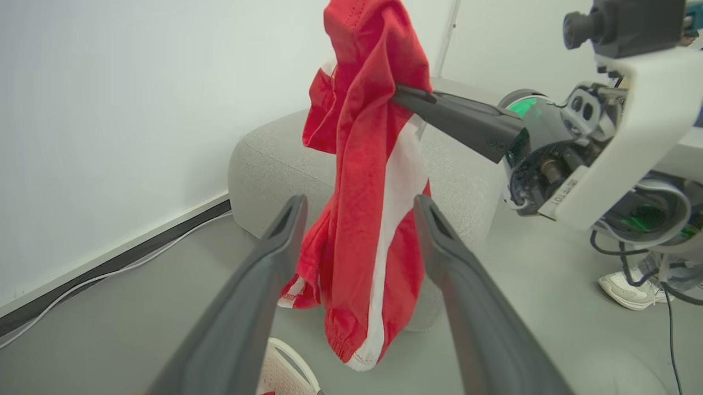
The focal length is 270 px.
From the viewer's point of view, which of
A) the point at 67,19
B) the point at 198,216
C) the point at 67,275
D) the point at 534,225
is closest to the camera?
the point at 67,19

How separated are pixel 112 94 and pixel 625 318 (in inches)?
52.37

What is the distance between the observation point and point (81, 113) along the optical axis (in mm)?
471

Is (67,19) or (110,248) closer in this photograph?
(67,19)

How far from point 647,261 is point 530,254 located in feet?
0.924

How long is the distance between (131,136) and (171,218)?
245 mm

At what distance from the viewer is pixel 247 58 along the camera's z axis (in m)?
0.668

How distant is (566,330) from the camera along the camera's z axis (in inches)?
25.34

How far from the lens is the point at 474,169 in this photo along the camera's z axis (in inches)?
21.58

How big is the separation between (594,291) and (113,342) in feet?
3.942

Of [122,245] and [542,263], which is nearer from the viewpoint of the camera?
[122,245]

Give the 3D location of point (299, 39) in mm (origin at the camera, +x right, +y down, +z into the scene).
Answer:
(-146, -417, 748)

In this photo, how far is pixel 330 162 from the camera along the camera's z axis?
49.7 cm

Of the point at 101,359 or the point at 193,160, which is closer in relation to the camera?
the point at 101,359

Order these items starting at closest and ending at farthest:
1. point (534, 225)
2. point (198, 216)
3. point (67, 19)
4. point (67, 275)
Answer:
point (67, 19) → point (67, 275) → point (198, 216) → point (534, 225)

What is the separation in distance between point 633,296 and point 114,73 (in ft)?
4.403

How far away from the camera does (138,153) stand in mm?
593

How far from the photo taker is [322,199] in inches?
18.10

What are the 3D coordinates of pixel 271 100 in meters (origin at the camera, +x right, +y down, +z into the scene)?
(-0.235, -0.259, 0.789)

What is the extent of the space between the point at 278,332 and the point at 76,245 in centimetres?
48.6

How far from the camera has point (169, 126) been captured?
2.024 feet

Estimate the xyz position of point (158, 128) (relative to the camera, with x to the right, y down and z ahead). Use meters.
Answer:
(-0.440, -0.136, 0.601)

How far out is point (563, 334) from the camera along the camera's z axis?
0.634 meters
